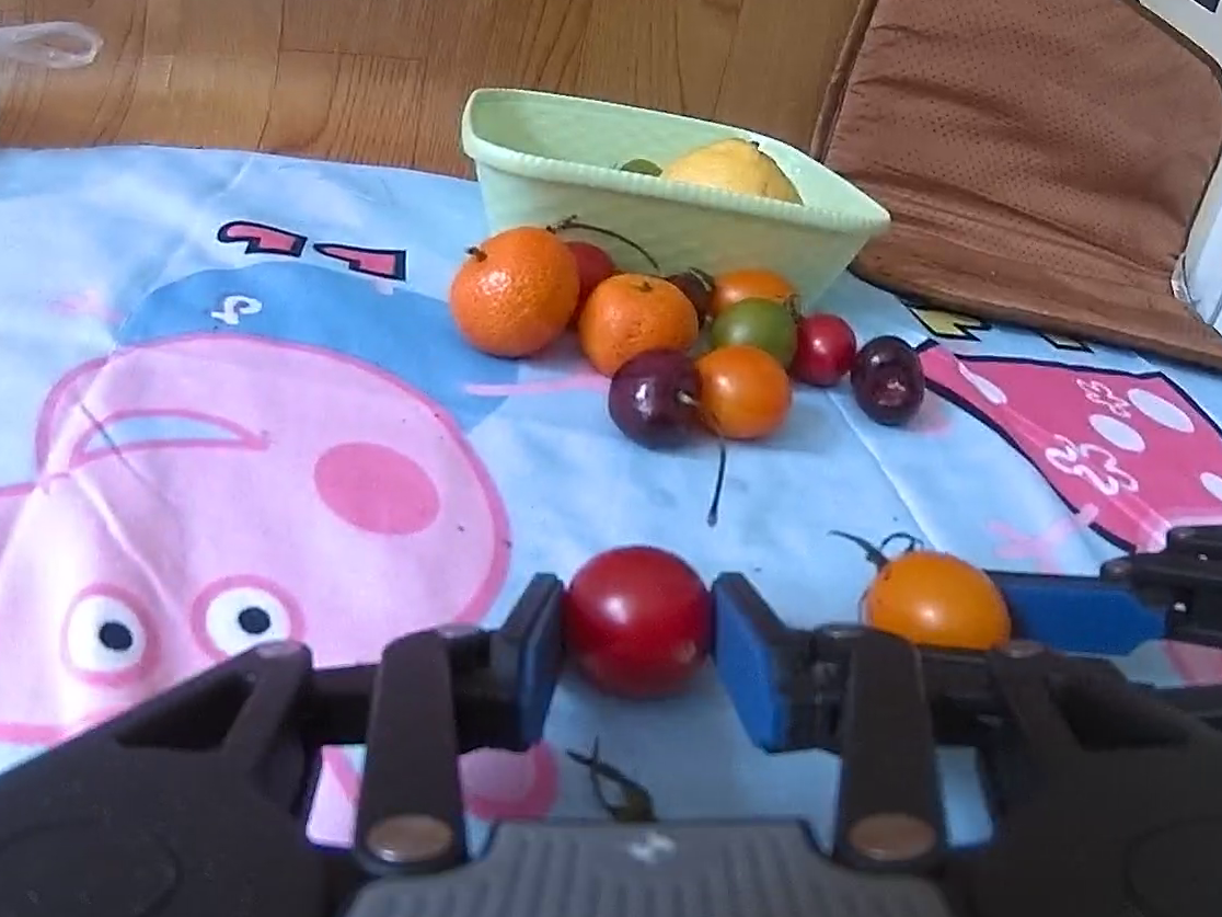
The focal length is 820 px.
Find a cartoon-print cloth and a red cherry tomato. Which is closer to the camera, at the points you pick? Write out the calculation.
Cartoon-print cloth: at (81, 307), depth ≈ 21.4 cm
Red cherry tomato: at (635, 619), depth ≈ 14.1 cm
Compare the depths: 14.1 < 21.4
Answer: red cherry tomato
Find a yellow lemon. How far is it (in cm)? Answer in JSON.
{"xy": [733, 168], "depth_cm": 30.1}
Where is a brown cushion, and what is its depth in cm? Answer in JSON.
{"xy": [1024, 133], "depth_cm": 49.2}
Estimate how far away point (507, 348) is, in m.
0.243
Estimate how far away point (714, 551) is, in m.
0.195
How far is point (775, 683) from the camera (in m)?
0.107
